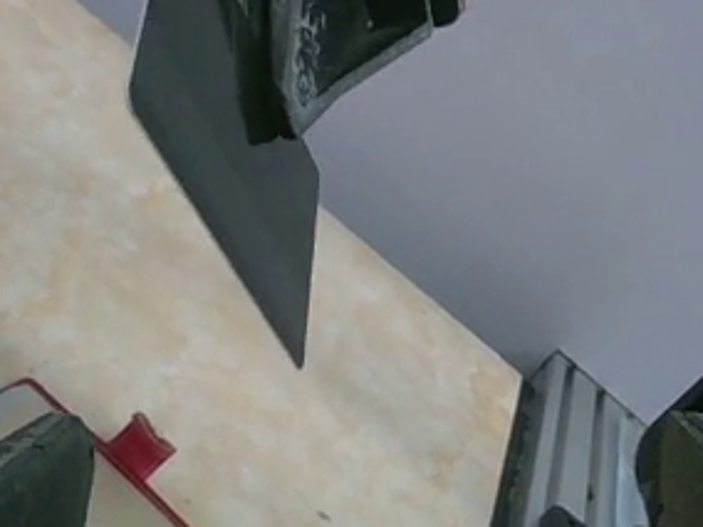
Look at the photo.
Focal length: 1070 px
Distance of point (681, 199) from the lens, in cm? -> around 75.8 centimetres
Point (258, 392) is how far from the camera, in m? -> around 0.526 metres
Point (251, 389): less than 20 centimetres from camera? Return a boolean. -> false
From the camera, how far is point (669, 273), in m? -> around 0.778 metres
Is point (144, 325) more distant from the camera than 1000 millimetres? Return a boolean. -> false
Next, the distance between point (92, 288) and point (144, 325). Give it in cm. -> around 3.0 centimetres
